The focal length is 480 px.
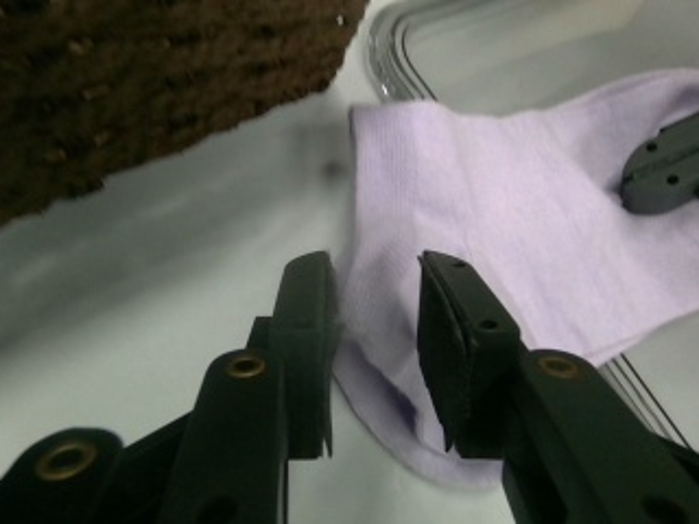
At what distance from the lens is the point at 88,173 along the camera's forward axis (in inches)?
4.26

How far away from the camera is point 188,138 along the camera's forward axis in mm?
124

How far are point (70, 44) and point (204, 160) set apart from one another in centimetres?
5.2

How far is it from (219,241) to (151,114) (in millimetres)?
36

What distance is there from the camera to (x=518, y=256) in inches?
5.41

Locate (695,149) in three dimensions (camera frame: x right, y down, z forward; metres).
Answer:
(0.105, -0.034, 0.147)

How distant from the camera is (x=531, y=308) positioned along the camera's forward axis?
0.433 feet

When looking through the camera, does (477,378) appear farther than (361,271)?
No

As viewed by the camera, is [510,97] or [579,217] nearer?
[579,217]

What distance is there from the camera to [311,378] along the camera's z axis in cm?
7.0

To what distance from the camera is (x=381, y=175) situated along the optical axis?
4.76 inches

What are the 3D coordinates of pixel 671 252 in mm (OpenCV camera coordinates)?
(104, -3, 156)

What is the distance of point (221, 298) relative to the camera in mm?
122

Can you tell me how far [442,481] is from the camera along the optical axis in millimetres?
124

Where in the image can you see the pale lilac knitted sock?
(523, 219)

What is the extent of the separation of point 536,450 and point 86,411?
94 millimetres

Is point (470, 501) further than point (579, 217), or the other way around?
point (579, 217)
